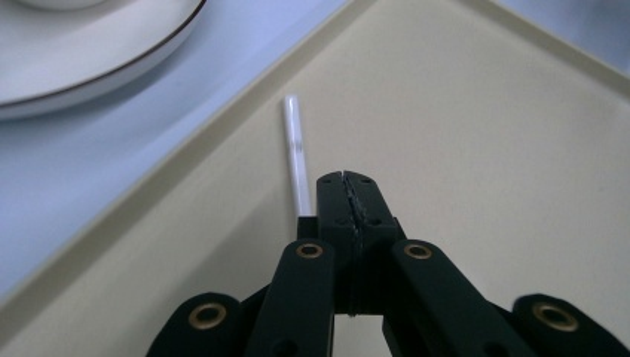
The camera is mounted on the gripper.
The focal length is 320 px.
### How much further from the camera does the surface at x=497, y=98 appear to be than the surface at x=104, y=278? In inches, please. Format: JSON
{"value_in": 3.0}

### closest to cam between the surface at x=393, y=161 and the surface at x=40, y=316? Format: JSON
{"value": "surface at x=40, y=316"}

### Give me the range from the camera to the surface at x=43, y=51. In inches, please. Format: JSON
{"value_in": 6.1}

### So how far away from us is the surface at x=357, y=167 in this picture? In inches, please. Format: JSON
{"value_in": 6.3}

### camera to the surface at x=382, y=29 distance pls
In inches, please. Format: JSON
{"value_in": 8.2}

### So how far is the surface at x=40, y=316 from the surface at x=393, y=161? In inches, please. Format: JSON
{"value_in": 6.1}

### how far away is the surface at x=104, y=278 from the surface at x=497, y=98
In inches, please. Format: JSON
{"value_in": 8.8}

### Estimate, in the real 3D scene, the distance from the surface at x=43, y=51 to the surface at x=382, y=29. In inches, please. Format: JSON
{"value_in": 7.4}

